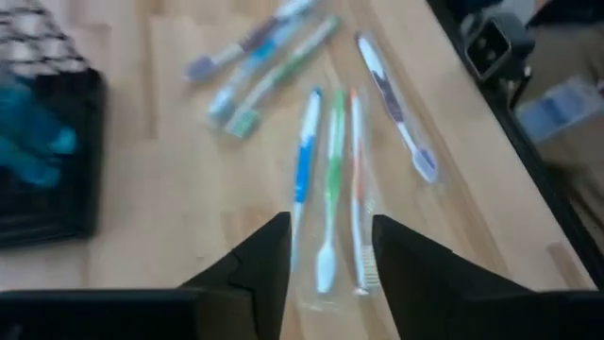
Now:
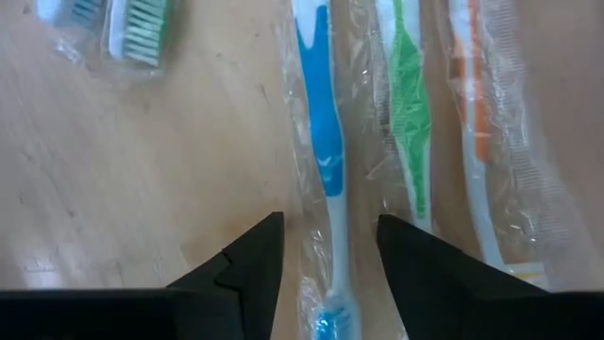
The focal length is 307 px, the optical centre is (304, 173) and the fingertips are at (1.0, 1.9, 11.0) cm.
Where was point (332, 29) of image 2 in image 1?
[313, 148]
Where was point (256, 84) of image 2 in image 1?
[279, 157]
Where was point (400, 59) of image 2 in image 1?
[333, 165]
